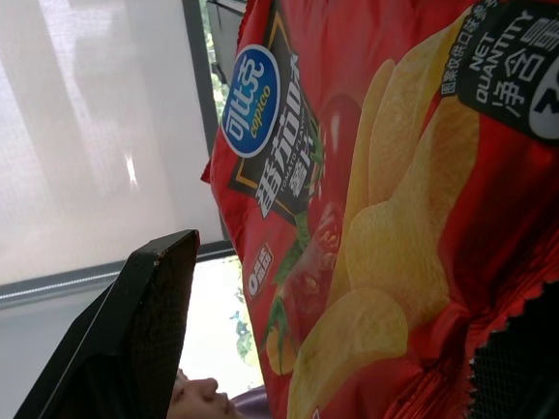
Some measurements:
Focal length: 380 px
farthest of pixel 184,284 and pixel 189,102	pixel 189,102
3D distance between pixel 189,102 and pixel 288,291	29 inches
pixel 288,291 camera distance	5 inches
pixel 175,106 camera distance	32 inches
